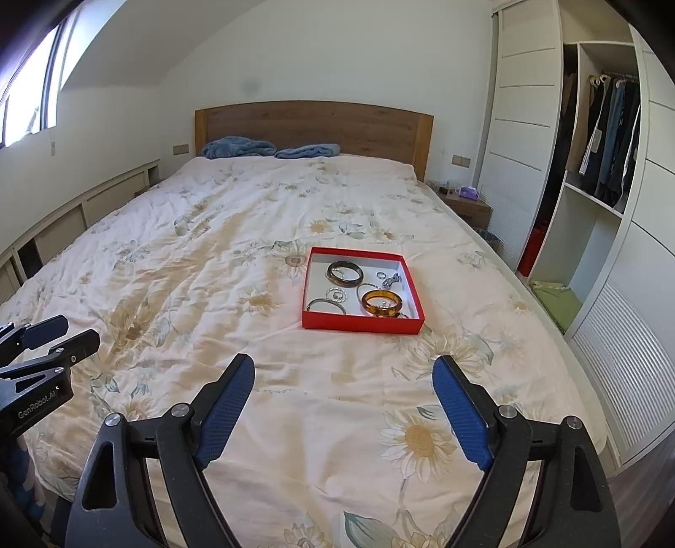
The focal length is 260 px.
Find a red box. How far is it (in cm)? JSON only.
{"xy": [357, 320], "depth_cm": 41.6}
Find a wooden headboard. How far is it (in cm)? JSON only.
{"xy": [366, 130], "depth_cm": 168.1}
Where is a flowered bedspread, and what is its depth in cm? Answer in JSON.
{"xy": [343, 452], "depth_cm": 25.2}
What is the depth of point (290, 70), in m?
1.41
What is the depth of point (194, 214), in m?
0.79
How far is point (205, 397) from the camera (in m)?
0.07
